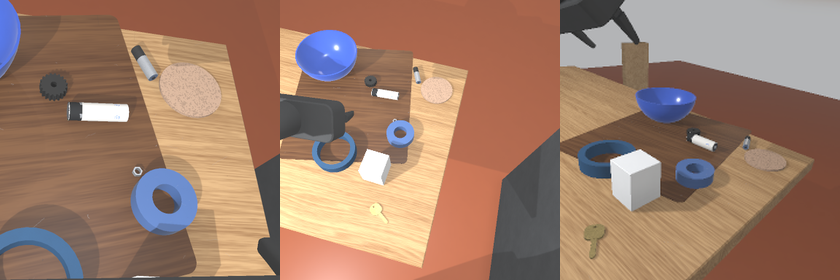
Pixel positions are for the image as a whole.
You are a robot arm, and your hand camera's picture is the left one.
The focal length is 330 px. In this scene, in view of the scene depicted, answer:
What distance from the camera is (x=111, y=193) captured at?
35.6cm

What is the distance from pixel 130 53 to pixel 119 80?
50 millimetres

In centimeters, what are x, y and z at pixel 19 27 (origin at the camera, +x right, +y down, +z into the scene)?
(-12.7, -11.9, 34.0)

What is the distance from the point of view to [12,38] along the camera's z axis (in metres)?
0.358

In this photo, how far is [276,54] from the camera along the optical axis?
73.44 inches

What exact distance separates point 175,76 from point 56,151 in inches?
7.67

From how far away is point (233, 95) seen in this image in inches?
18.73

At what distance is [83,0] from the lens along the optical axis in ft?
5.374

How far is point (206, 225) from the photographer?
1.228ft

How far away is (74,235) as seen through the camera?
1.064 ft

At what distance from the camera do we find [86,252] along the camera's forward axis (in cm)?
32.1

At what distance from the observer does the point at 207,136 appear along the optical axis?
16.95 inches

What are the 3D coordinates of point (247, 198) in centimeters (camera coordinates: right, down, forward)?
(12.4, 6.8, 40.7)

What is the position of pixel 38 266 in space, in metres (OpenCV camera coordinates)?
(-0.094, 0.118, 0.301)
